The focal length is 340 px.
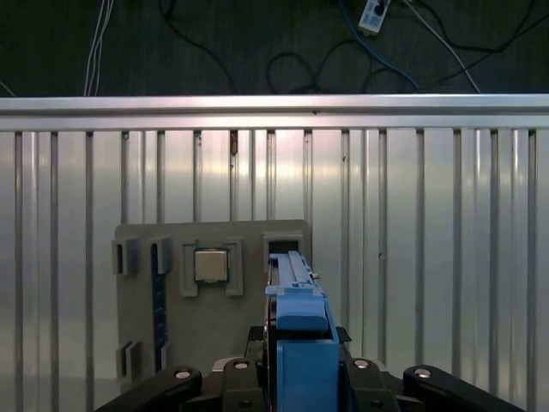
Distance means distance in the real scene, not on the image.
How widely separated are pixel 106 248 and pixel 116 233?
0.024m

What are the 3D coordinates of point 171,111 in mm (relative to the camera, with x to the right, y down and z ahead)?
(-110, -109, 369)

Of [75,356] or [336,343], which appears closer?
[336,343]

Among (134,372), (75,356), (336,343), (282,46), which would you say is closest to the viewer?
(336,343)

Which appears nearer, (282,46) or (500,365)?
(500,365)

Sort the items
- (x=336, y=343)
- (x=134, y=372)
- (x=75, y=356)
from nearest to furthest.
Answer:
(x=336, y=343) → (x=134, y=372) → (x=75, y=356)

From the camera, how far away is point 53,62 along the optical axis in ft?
4.036

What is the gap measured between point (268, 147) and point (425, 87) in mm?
1056

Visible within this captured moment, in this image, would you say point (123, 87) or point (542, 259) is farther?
point (123, 87)

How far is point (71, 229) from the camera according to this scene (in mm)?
371

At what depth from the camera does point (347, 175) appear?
0.369m

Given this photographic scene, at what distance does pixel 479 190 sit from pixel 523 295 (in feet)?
0.402

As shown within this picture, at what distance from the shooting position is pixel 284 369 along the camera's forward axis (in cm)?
11.9

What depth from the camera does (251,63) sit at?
1201mm

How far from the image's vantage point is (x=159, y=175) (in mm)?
372

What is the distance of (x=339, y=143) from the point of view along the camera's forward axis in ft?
1.197

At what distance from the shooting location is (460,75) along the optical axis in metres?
1.193

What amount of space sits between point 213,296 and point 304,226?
0.121 meters

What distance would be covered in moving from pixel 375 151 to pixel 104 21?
1.287 metres

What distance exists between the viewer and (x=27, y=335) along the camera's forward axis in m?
0.371

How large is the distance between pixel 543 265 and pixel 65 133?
1.762ft

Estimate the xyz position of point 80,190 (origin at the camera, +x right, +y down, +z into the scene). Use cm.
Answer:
(-21.2, -2.3, 37.1)

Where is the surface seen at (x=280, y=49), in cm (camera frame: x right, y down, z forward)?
(2.8, -57.3, 119.9)
